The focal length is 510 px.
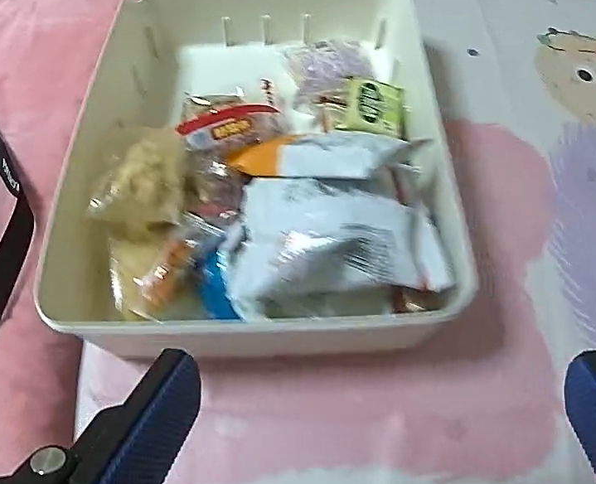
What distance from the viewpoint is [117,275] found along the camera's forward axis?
0.321 metres

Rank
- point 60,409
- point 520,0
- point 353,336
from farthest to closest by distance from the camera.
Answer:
point 520,0 → point 60,409 → point 353,336

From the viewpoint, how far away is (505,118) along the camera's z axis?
422mm

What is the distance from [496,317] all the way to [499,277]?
3.2cm

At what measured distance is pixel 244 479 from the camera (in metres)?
0.294

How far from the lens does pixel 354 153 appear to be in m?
0.288

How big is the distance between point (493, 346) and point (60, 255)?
11.25 inches

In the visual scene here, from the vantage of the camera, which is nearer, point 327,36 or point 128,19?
point 128,19

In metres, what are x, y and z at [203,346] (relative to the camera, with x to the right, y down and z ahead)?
(-0.055, 0.059, 0.287)

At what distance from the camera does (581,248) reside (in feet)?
1.179

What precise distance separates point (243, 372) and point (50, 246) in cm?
14.4

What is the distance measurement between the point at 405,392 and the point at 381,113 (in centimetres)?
19.8

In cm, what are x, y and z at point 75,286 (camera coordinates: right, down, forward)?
(-13.9, 2.8, 29.6)

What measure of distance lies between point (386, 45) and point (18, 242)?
1.397 ft

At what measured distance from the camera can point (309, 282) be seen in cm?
27.2

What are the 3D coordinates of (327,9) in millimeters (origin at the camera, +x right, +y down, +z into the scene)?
(22, -209, 430)

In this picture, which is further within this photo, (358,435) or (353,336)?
(358,435)

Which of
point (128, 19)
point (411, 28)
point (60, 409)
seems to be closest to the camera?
point (411, 28)

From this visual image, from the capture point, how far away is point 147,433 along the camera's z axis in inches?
3.66

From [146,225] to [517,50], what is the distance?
0.401 meters

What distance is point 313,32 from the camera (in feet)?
1.487

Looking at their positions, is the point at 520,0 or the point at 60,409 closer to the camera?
the point at 60,409

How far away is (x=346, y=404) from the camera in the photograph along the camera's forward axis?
31.3 cm
